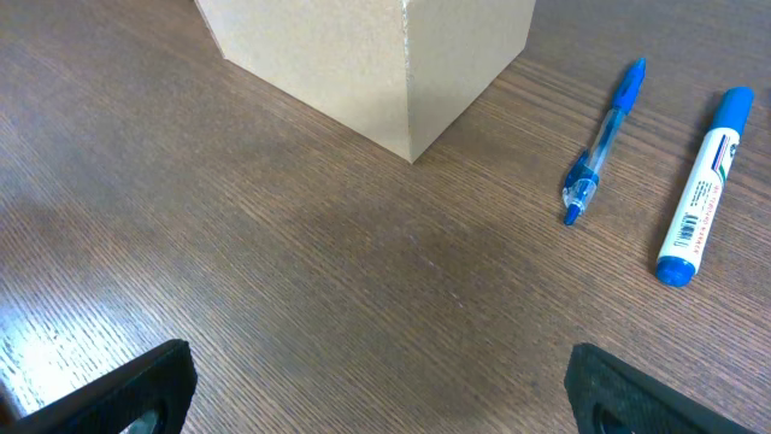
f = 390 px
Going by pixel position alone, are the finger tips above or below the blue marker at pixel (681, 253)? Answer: below
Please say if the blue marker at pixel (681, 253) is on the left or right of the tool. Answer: right
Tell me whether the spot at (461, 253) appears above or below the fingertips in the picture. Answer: above
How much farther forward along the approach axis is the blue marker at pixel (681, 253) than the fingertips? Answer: roughly 0.084 m
